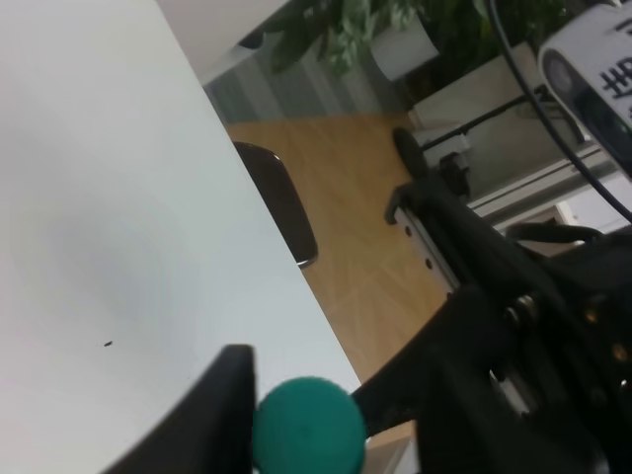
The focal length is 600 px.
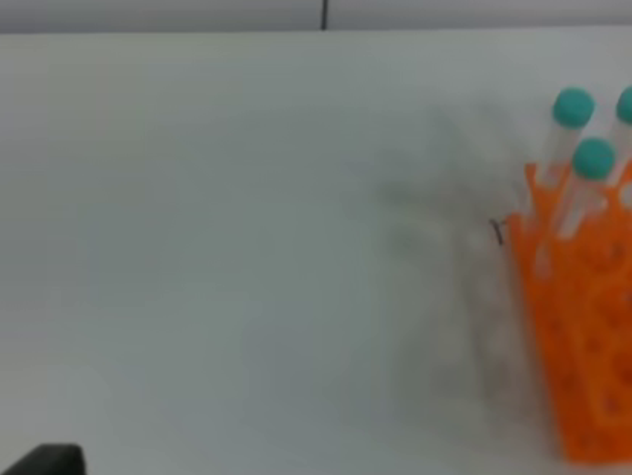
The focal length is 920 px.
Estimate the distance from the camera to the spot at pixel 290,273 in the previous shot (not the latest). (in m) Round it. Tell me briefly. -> About 0.6 m.
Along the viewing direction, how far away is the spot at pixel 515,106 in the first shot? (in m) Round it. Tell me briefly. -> Approximately 3.9 m.
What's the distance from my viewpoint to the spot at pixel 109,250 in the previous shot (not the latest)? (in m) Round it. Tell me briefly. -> I'd estimate 0.4 m.
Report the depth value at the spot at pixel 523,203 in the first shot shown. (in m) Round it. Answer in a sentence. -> The camera is 3.8 m from the spot at pixel 523,203 in the first shot shown.
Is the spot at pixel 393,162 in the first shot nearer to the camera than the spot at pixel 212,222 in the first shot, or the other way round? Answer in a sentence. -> The spot at pixel 212,222 in the first shot is nearer the lens.
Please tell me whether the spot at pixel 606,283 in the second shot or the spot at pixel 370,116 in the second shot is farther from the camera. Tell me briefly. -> the spot at pixel 370,116 in the second shot
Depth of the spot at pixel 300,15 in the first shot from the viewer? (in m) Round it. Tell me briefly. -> I'd say 1.5 m.
